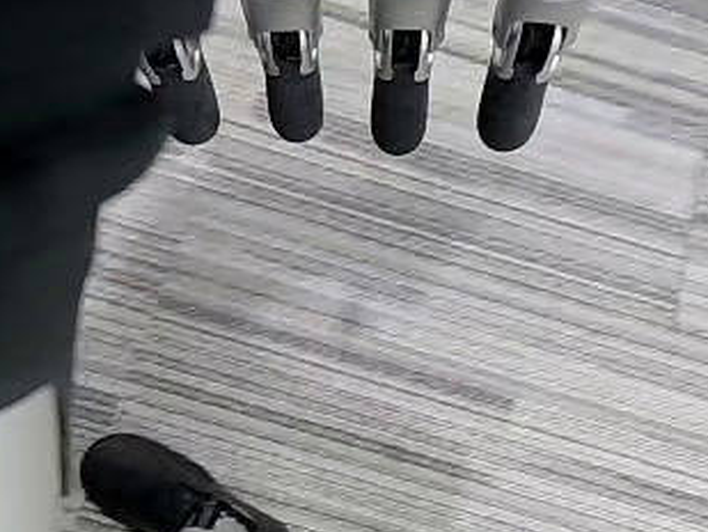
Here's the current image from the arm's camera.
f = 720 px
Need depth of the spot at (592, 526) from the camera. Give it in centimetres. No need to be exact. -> 61 cm.
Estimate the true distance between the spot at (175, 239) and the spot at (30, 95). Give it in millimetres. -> 610 mm.
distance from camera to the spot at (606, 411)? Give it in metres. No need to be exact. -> 0.64 m.
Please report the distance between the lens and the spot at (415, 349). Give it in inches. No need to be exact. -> 25 in.
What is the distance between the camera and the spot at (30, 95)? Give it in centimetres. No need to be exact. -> 6 cm.
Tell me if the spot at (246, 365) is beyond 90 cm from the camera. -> No.
